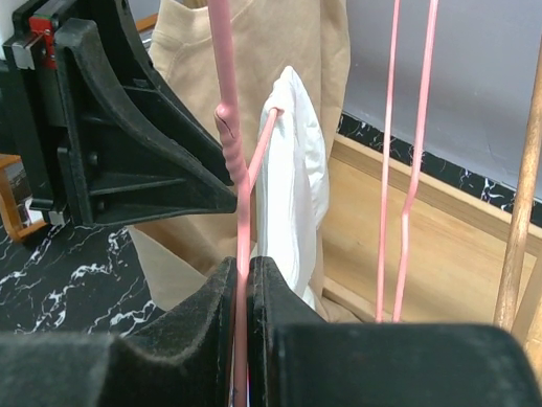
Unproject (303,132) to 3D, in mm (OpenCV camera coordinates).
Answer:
(19, -42, 244)

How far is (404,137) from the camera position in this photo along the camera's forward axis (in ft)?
2.394

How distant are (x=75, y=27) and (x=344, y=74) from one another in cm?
45.4

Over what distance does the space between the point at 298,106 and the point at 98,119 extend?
112 millimetres

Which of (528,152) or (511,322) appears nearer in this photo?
(511,322)

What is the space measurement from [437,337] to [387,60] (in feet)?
2.255

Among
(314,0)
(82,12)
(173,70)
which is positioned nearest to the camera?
(82,12)

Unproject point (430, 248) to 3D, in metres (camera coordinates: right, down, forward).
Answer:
(0.239, 0.068, 0.615)

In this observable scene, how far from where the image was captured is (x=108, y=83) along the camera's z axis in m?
0.173

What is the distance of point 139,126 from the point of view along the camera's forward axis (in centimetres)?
19.1

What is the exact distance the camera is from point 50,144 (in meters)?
0.188

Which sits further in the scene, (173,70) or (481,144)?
(481,144)

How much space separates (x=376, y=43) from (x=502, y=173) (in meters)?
0.292

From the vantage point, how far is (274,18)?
40.7 centimetres

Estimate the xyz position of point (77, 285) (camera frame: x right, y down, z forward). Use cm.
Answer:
(-30.2, 12.8, 63.5)

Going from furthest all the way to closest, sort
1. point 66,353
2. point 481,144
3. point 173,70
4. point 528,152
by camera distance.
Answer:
point 481,144
point 173,70
point 528,152
point 66,353

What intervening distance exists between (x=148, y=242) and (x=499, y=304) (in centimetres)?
25.8

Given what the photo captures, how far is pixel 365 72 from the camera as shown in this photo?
0.700 metres

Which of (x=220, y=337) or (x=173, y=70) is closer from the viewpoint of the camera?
(x=220, y=337)

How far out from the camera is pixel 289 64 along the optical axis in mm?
459

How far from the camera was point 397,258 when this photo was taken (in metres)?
0.611

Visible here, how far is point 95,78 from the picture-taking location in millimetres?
165

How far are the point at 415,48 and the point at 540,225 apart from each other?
32.8cm
